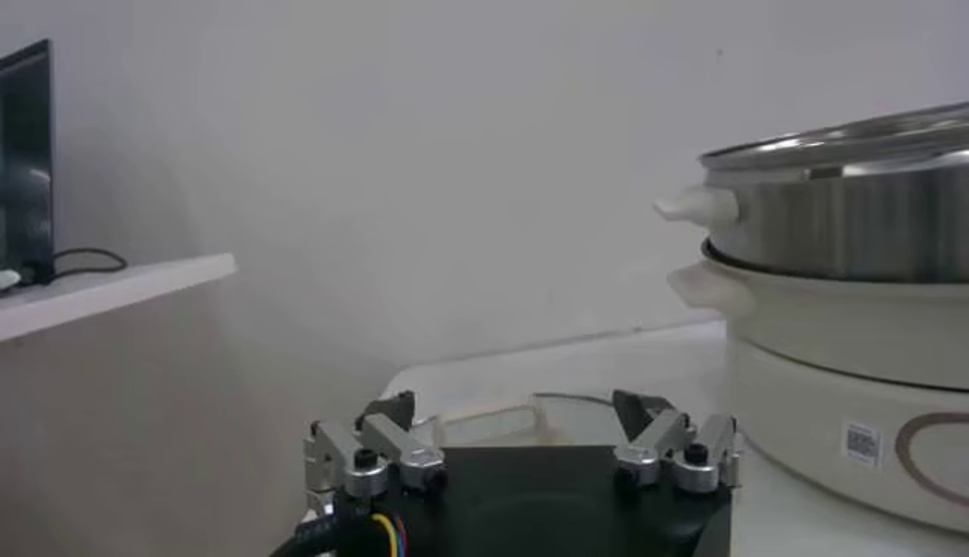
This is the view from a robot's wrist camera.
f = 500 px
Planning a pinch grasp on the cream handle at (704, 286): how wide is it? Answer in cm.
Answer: 2.7 cm
